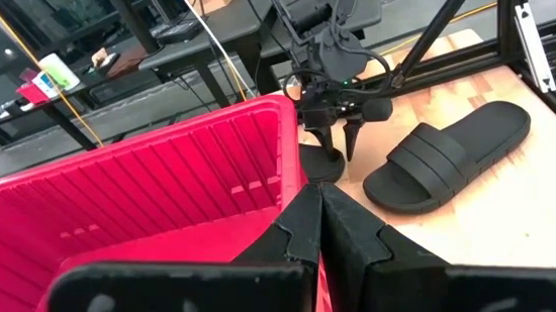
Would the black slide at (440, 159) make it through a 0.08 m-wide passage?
no

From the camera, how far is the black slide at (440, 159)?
455 mm

